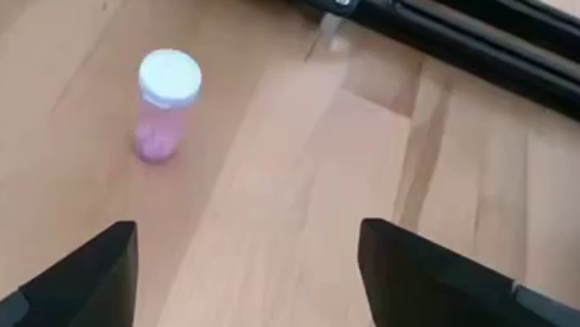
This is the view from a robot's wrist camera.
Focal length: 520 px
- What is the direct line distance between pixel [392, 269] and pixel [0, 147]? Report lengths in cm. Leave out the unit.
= 21.5
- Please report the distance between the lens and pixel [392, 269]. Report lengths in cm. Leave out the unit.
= 9.9
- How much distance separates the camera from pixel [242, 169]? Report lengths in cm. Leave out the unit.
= 27.8
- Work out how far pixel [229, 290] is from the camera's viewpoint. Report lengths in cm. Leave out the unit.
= 24.5
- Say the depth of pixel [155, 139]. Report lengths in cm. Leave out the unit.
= 24.4
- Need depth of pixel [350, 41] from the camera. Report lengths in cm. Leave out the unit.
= 35.0
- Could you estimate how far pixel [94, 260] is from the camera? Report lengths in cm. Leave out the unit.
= 8.0
